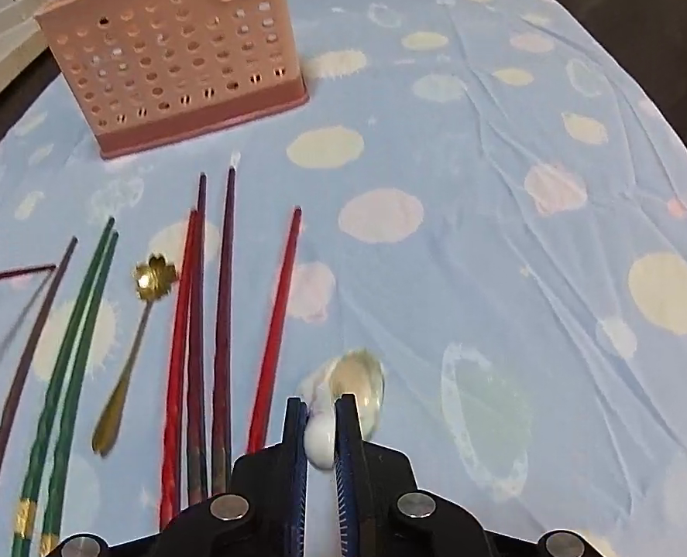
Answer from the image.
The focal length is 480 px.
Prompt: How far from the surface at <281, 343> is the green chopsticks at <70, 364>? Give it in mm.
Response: Estimated: 125 millimeters.

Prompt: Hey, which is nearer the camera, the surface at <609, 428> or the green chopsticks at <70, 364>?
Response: Should be the surface at <609, 428>.

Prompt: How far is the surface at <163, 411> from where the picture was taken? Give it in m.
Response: Estimated at 0.213 meters.

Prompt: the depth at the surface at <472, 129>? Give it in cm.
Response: Somewhere near 32.0 centimeters.

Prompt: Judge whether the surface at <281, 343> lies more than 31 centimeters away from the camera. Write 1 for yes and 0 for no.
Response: 0

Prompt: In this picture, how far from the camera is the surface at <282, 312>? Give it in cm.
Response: Its depth is about 24.0 centimeters.

